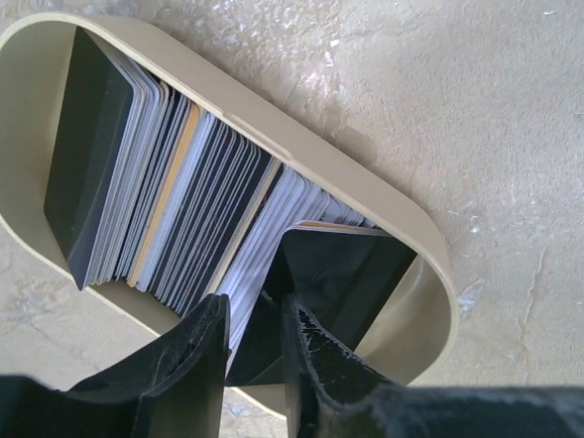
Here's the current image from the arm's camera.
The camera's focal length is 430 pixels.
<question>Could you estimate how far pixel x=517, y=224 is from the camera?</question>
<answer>about 16.5 cm</answer>
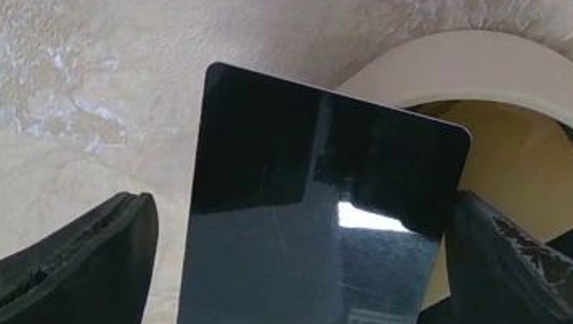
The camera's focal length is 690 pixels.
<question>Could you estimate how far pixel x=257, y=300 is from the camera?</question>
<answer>about 16.1 cm</answer>
